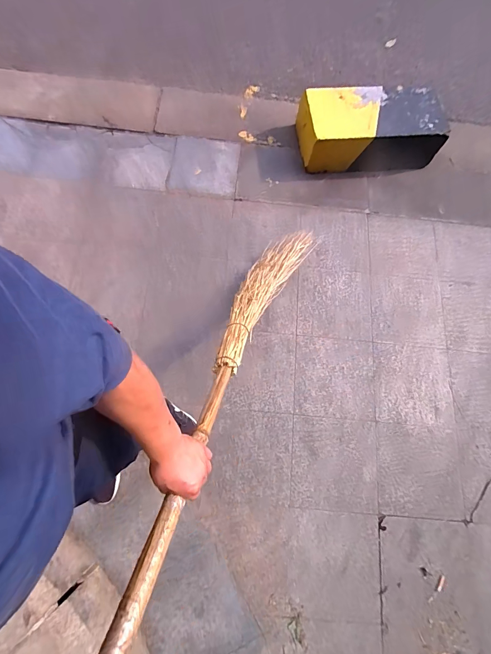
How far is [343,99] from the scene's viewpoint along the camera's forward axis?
4.612ft

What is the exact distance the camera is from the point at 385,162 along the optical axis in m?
1.490

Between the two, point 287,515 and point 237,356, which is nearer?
point 237,356

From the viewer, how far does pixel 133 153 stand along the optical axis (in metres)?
1.471

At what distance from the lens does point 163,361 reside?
1180 millimetres

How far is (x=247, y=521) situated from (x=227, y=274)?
2.955 ft

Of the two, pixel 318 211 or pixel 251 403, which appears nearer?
pixel 251 403

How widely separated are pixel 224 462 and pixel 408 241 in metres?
1.194

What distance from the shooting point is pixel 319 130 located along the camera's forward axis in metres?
1.359

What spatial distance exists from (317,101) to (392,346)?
108.6 centimetres

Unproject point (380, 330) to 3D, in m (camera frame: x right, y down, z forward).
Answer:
(0.536, 0.013, 1.287)

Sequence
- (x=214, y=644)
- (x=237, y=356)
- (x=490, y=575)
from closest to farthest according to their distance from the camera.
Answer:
(x=237, y=356)
(x=214, y=644)
(x=490, y=575)

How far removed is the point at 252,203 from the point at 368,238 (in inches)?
20.98

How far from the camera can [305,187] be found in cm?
148.5

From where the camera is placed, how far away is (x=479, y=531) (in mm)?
1081

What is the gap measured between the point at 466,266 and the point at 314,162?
0.809 meters

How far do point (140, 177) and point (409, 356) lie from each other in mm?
1336

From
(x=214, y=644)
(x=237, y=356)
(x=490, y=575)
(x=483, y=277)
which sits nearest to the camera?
(x=237, y=356)

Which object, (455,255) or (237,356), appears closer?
(237,356)

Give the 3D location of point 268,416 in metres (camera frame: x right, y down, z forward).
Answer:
(0.083, 0.320, 1.156)

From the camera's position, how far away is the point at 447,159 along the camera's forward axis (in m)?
1.566

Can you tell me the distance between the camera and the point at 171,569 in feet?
3.295

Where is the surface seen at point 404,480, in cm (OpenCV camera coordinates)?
(55.0, 53.2, 112.0)
